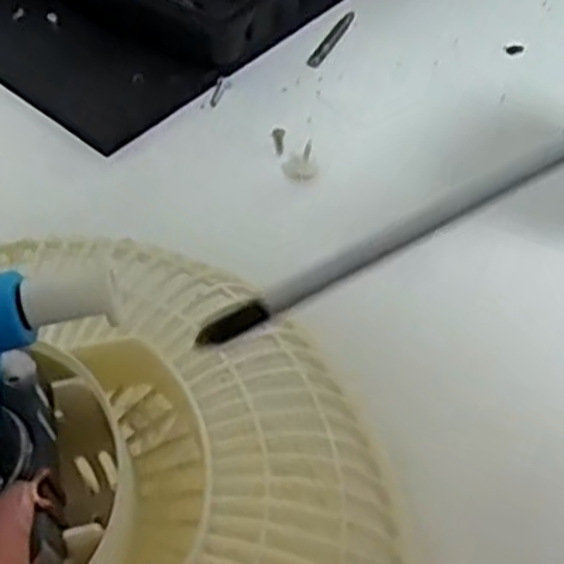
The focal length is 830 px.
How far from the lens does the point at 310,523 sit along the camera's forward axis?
8.29 inches

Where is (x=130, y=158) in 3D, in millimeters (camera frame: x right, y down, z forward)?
(-68, -55, 370)

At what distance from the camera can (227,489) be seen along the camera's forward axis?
211 mm

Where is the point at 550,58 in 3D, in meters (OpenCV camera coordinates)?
(0.133, -0.111, 0.406)

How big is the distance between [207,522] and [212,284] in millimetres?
79

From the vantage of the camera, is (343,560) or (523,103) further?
(523,103)

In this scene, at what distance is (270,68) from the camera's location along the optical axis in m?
0.405

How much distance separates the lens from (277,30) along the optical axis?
40.9 cm

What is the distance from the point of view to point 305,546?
0.207 metres

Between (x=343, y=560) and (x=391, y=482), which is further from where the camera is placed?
(x=391, y=482)

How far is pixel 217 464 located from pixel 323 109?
8.78 inches

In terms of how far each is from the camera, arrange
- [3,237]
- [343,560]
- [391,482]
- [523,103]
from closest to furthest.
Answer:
[343,560] → [391,482] → [3,237] → [523,103]

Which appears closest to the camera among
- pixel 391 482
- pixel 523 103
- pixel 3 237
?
pixel 391 482

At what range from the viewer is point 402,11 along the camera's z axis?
444 millimetres

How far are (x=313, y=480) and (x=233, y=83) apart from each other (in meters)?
0.237

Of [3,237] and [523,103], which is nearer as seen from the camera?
[3,237]

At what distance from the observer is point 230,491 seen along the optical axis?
0.211 meters

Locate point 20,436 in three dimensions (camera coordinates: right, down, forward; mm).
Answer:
(-62, 36, 197)

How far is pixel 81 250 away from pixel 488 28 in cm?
26.6

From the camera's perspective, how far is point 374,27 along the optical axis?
42.9cm

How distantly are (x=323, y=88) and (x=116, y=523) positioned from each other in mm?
261

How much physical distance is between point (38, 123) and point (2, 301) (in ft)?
0.767

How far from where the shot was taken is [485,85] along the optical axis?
0.408 metres
